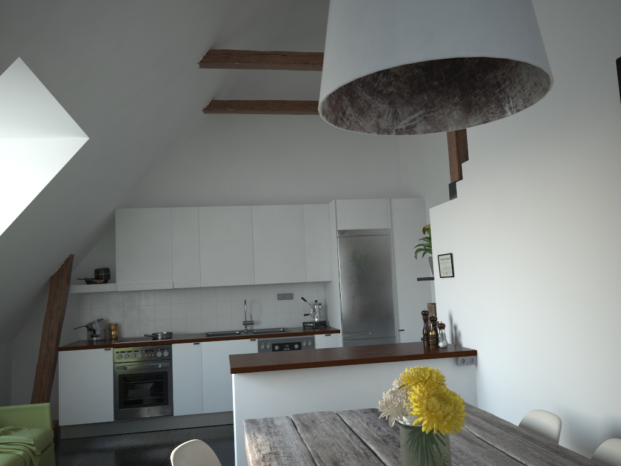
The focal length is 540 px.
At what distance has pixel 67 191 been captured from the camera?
437 cm

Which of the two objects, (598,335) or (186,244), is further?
(186,244)

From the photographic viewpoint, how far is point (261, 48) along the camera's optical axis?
6.64 metres

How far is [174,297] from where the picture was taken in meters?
6.38

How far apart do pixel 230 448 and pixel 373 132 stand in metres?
3.77

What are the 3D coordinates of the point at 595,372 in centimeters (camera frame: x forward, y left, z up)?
(253, -134, -66)

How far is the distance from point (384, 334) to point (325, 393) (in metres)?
2.52

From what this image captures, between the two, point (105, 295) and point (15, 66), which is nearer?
point (15, 66)

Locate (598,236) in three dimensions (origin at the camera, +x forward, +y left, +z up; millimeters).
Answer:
(2480, -1330, -15)

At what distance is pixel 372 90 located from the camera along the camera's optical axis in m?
1.96

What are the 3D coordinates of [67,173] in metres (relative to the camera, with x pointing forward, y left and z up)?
(4.11, 1.86, 0.45)

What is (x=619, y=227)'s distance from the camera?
7.71 ft

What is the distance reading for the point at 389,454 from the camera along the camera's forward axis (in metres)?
1.96

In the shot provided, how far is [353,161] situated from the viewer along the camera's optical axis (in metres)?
6.93

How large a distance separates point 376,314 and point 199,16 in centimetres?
352

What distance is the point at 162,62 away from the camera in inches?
166

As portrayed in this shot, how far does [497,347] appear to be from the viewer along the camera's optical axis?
342 cm

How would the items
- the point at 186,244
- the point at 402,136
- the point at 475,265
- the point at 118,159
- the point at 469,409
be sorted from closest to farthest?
the point at 469,409 → the point at 475,265 → the point at 118,159 → the point at 186,244 → the point at 402,136

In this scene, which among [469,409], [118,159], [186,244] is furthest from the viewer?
[186,244]

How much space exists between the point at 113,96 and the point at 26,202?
0.99 metres

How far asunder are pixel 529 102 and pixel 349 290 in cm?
436

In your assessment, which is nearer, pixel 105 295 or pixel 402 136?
pixel 105 295

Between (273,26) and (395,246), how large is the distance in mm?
2981
